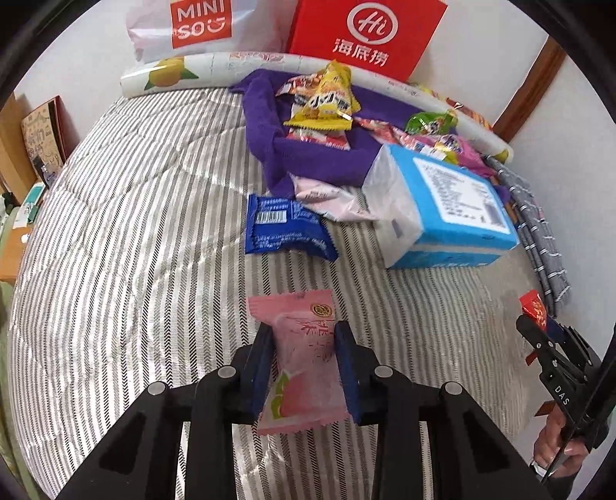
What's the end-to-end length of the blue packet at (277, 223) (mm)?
55 mm end to end.

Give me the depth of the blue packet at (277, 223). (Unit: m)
Approximately 0.157 m.

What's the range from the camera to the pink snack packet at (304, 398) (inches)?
It's roughly 3.7 in from the lens.

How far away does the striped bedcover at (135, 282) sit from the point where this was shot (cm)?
Approximately 12.9 cm.

